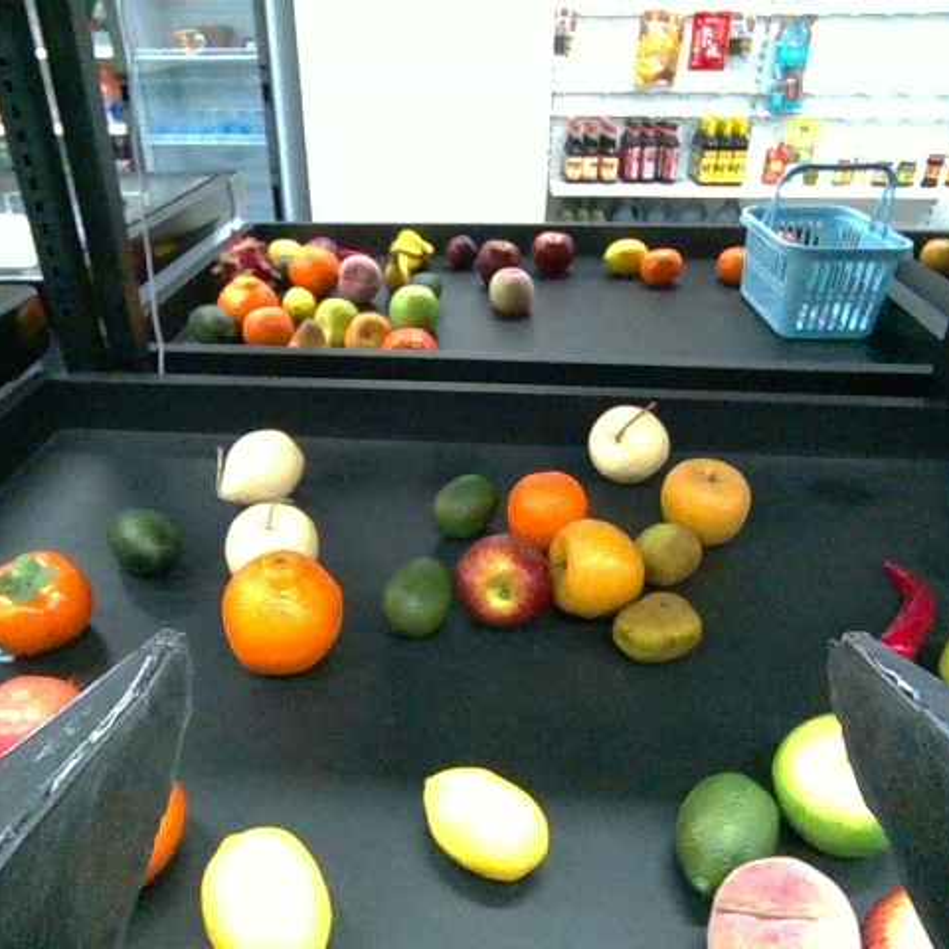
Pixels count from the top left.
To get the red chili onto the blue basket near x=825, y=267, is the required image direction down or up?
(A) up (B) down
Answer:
A
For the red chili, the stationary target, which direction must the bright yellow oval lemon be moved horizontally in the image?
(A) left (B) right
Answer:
B
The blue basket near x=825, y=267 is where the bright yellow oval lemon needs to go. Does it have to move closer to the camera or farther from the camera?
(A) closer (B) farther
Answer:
B
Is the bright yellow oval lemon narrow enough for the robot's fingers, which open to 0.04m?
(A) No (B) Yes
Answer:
A
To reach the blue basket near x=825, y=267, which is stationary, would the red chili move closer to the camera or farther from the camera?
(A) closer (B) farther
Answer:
B
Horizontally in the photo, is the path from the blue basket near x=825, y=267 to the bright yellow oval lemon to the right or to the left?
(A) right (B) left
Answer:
B
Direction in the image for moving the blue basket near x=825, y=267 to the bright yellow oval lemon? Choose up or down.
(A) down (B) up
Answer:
A
